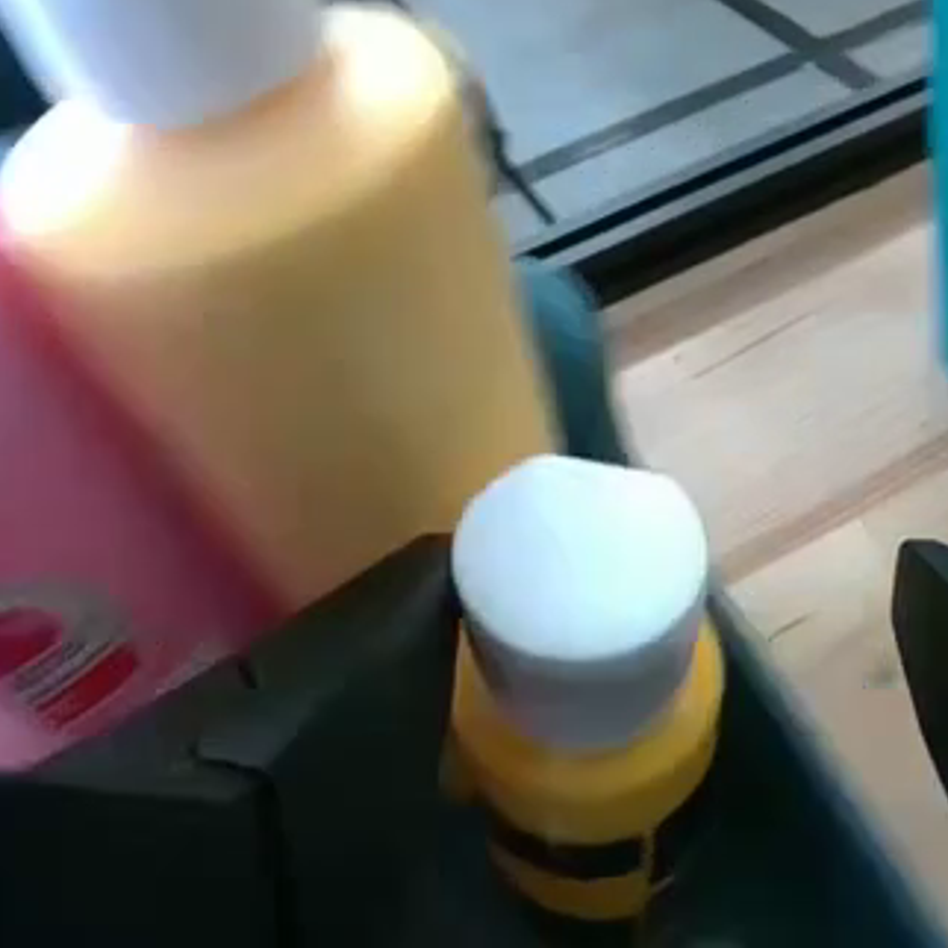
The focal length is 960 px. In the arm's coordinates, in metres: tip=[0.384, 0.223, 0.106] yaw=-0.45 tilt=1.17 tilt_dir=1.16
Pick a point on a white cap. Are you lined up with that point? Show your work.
White cap: pixel (584, 549)
Where the gripper would land if lowered vertically: (674, 592)
Offset right in the image: about -0.009 m
Offset up in the image: about -0.005 m, after correcting for the viewing angle (in raw pixels, the point is above the landing spot)
Image right, in the arm's axes = (cos(yaw), sin(yaw)) = (cos(-0.45), sin(-0.45)) = (0.900, -0.435)
Image up, in the arm's axes = (-sin(yaw), cos(yaw)) = (0.435, 0.900)
Move = offset right * image right + offset up * image up = -0.009 * (0.900, -0.435) + (-0.005) * (0.435, 0.900) = (-0.010, -0.001) m
Target = tip + move = (0.384, 0.223) + (-0.010, -0.001) = (0.374, 0.222) m
Distance to move = sqrt((-0.010)^2 + (-0.001)^2) = 0.010 m
Lined up (within 0.02 m)? 0.010 < 0.02, so yes
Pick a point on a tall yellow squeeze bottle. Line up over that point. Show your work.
Tall yellow squeeze bottle: pixel (248, 237)
Where the gripper would land if lowered vertically: (674, 592)
Offset right in the image: about -0.036 m
Offset up in the image: about 0.005 m
Image right, in the arm's axes = (cos(yaw), sin(yaw)) = (cos(-0.45), sin(-0.45)) = (0.900, -0.435)
Image up, in the arm's axes = (-sin(yaw), cos(yaw)) = (0.435, 0.900)
Move = offset right * image right + offset up * image up = -0.036 * (0.900, -0.435) + 0.005 * (0.435, 0.900) = (-0.030, 0.020) m
Target = tip + move = (0.384, 0.223) + (-0.030, 0.020) = (0.354, 0.243) m
Distance to move = sqrt((-0.030)^2 + 0.020^2) = 0.036 m
Lined up before moving (within 0.02 m)? 0.036 >= 0.02, so no
